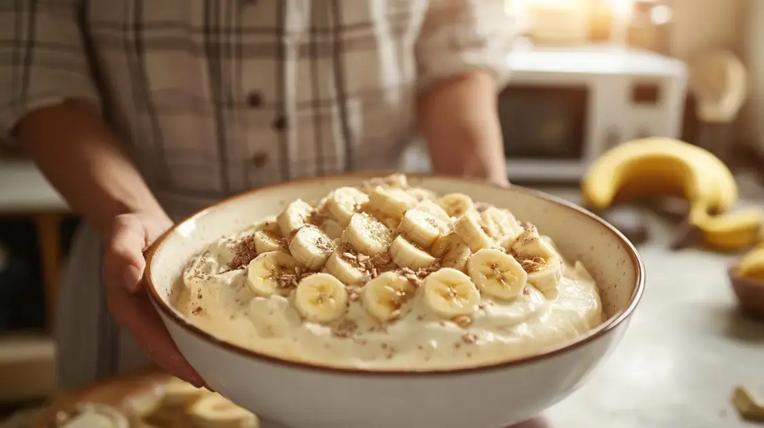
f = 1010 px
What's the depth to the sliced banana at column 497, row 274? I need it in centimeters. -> Approx. 57.9 centimetres
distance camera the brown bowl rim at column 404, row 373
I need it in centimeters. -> Approx. 49.3 centimetres
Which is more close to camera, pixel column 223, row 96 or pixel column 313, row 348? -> Pixel column 313, row 348
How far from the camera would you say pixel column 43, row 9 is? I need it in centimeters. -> Approx. 81.9 centimetres
